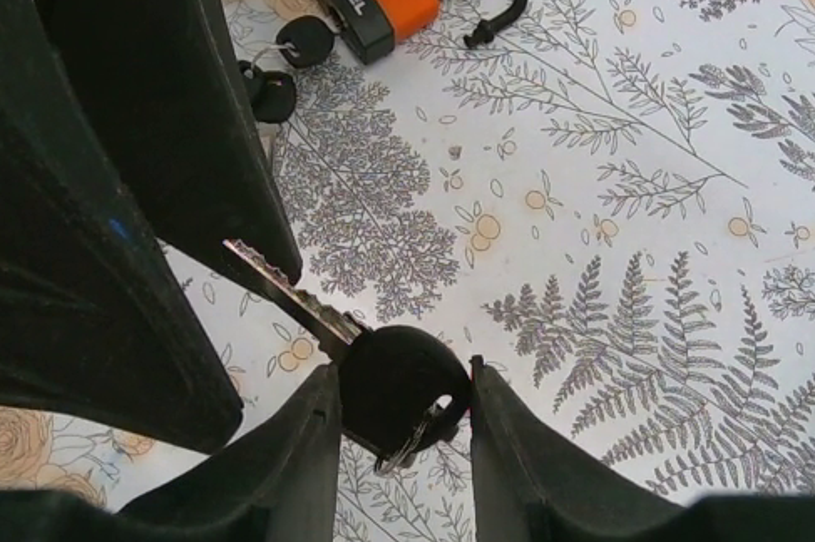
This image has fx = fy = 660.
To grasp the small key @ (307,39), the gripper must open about 0.9 inches.
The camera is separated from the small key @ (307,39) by 11.2 inches.
